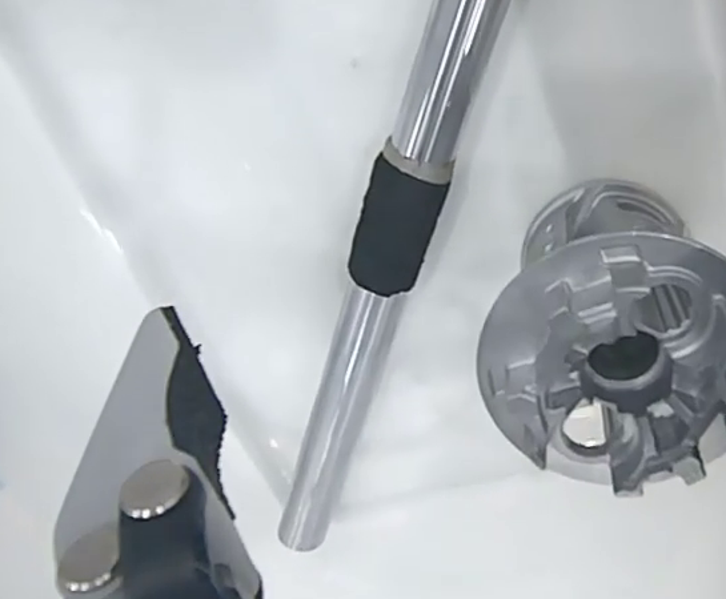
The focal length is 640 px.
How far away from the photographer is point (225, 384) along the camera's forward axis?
230 mm

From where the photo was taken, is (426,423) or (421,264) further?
(426,423)

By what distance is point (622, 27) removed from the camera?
0.139 m

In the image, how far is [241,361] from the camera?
0.733ft

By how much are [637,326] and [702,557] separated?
0.157m

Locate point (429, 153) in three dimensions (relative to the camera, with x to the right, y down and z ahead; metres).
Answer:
(0.016, -0.035, 0.161)

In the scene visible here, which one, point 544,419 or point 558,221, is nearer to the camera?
point 544,419

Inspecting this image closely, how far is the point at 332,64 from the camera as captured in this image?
0.548ft

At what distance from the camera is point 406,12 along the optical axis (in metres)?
0.155

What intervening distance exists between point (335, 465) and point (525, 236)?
0.335ft

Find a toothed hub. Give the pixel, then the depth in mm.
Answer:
(628, 368), 104 mm

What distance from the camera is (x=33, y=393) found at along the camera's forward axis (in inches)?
9.95

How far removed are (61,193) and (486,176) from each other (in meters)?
0.125

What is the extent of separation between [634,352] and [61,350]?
0.644ft

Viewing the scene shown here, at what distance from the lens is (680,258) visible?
3.76 inches

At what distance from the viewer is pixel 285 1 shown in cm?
16.3

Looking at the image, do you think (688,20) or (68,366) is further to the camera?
(68,366)

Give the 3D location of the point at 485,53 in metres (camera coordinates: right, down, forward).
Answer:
(0.028, -0.058, 0.148)
